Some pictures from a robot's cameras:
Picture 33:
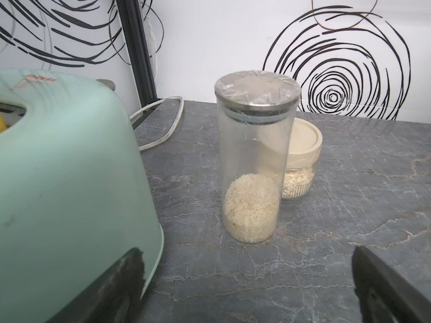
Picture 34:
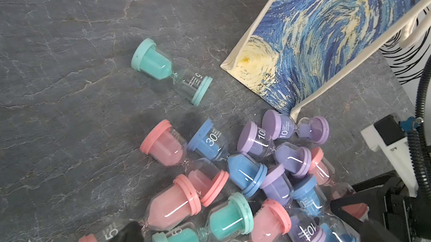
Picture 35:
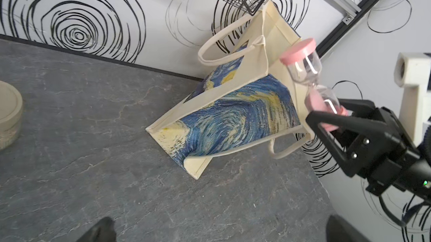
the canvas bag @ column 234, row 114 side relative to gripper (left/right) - right
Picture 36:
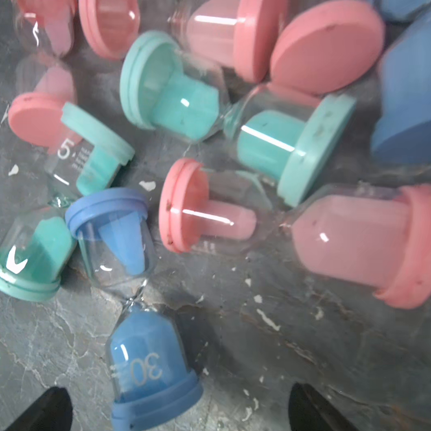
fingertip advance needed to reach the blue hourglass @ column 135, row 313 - 43 millimeters
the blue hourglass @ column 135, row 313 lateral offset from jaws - left by 23 millimeters
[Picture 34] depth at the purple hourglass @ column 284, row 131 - 347 millimeters
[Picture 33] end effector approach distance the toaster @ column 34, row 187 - 11 millimeters
